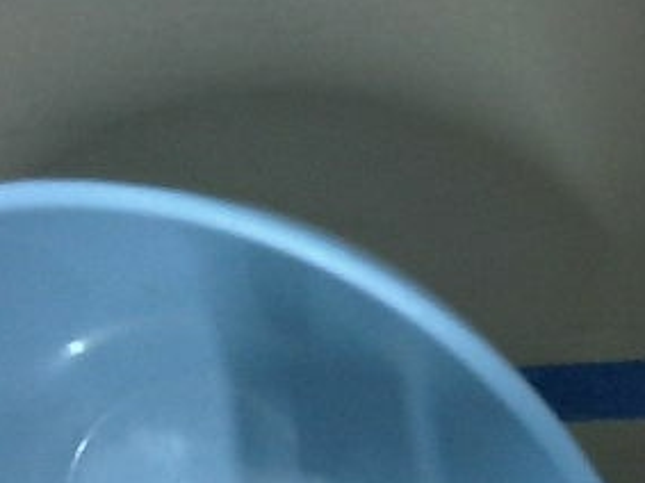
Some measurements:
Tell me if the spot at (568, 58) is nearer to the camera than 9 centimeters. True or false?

false

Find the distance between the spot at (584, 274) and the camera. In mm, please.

Around 169 millimeters.

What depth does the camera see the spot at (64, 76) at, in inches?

7.0 inches or so.

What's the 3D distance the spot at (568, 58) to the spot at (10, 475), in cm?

About 11.4 centimeters.

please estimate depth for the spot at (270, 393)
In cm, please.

It's roughly 17.7 centimeters from the lens.

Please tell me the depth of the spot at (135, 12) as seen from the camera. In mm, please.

174 millimeters.

